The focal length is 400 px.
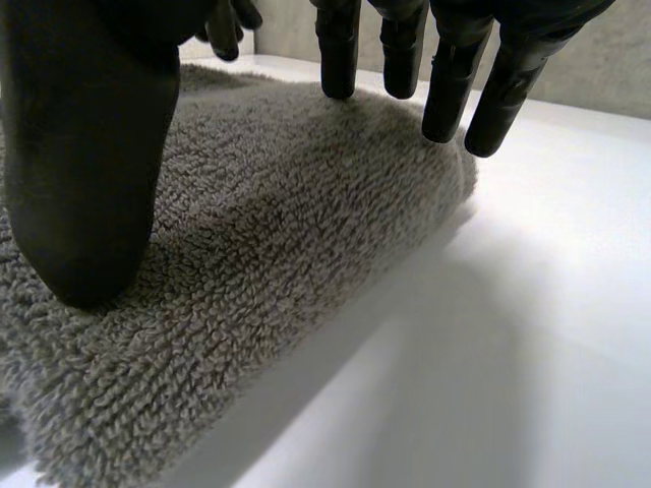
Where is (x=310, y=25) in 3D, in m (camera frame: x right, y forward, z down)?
(-0.022, 0.800, -0.432)

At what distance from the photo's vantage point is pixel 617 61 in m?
0.524

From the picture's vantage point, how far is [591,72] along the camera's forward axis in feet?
1.791

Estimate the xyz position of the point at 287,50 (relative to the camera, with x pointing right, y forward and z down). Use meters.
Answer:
(-0.075, 0.861, -0.411)

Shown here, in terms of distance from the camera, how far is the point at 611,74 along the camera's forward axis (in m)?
0.533

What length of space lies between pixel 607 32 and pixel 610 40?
0.011m

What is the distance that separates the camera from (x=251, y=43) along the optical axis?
0.893 metres

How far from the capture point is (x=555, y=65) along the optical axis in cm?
56.8

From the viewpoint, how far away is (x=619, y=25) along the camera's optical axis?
0.510 metres

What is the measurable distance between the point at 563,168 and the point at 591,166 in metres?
0.034

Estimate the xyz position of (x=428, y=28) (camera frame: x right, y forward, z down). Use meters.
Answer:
(0.177, 0.659, -0.351)

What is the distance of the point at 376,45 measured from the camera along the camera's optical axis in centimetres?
72.7

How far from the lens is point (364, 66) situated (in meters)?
0.756

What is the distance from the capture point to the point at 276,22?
0.853 m
